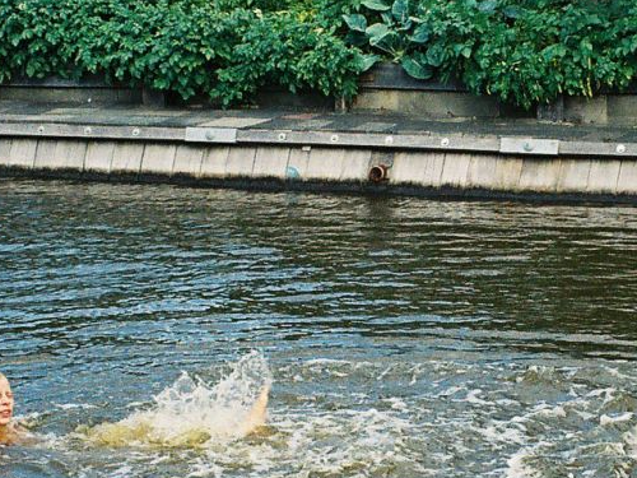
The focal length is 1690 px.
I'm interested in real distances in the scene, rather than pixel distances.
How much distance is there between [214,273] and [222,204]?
412cm

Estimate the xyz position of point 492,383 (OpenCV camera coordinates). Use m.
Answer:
(1.11, 0.92, 10.77)

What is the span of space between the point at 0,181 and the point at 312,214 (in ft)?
16.6

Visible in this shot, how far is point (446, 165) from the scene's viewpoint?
19042 millimetres

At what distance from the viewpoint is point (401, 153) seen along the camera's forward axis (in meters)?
19.3

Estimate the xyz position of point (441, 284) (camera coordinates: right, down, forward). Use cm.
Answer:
(101, 38, 1392)

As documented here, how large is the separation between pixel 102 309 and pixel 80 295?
63cm

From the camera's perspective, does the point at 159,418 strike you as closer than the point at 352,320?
Yes

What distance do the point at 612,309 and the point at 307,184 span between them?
729 cm

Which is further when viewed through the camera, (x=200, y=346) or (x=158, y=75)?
(x=158, y=75)

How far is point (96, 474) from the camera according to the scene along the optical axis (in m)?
9.34

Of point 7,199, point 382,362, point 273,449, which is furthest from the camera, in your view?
point 7,199

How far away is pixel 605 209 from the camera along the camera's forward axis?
17.8 meters

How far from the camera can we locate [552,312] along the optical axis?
12.8 m

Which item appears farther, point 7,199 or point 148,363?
point 7,199

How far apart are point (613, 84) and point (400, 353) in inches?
349

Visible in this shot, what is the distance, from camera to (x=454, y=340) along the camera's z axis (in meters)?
11.9

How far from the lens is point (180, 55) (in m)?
21.9

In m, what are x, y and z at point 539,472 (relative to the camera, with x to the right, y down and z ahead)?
(1.19, 1.25, 9.00)

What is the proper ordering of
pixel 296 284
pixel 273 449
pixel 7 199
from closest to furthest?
1. pixel 273 449
2. pixel 296 284
3. pixel 7 199

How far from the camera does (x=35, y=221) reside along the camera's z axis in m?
17.9

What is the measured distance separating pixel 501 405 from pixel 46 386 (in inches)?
120

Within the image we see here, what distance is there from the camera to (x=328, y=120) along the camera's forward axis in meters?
20.7
